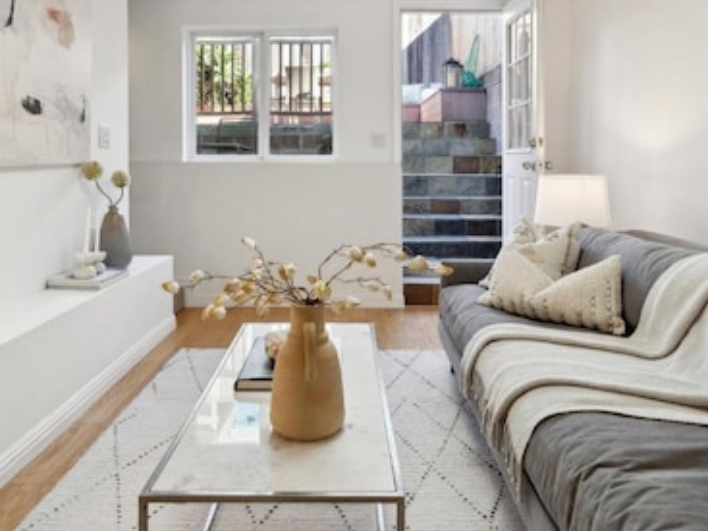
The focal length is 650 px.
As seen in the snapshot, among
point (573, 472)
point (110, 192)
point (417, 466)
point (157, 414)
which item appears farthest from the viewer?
point (110, 192)

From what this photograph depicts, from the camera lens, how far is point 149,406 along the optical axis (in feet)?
9.65

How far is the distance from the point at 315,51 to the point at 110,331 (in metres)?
2.92

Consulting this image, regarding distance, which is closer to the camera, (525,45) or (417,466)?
(417,466)

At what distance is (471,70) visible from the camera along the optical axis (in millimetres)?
7459

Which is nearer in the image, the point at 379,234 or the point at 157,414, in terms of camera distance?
the point at 157,414

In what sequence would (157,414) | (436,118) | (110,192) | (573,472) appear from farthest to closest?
1. (436,118)
2. (110,192)
3. (157,414)
4. (573,472)

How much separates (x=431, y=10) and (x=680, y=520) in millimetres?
4425

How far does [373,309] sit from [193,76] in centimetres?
237

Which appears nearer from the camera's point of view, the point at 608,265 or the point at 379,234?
the point at 608,265

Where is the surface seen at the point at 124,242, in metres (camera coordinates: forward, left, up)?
(3.59, 1.29, 0.13)

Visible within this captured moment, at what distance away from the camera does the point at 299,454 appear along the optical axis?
5.07 ft

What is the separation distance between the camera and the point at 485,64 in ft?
23.2

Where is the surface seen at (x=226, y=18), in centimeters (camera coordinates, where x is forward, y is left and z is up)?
(491, 99, 193)

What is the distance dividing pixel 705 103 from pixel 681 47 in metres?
0.36

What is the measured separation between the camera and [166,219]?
5.09 m

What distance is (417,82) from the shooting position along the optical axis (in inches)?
363

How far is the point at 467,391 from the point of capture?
8.27 ft

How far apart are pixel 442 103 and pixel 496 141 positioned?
2.68ft

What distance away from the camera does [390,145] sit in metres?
5.03

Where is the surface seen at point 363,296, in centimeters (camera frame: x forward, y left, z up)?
(524, -7, -24)

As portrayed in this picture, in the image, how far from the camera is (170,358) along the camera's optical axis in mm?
3689

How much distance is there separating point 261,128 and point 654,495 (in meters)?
4.34
